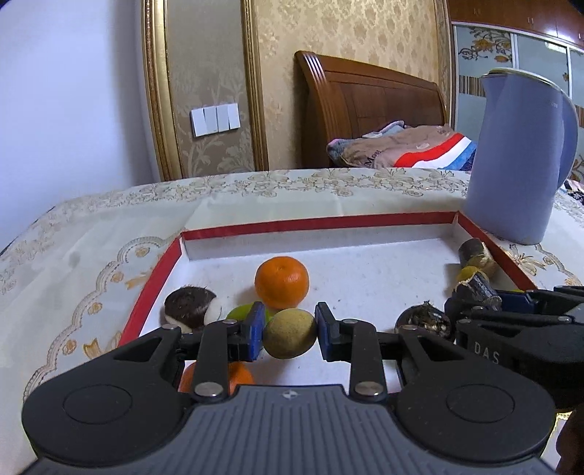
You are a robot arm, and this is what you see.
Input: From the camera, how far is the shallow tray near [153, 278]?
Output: roughly 206mm
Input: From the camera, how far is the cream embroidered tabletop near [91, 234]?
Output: roughly 350mm
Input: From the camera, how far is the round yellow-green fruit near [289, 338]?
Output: roughly 124mm
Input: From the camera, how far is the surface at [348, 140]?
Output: roughly 1091mm
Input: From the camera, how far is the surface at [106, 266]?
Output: roughly 274mm
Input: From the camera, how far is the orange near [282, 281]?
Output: roughly 200mm
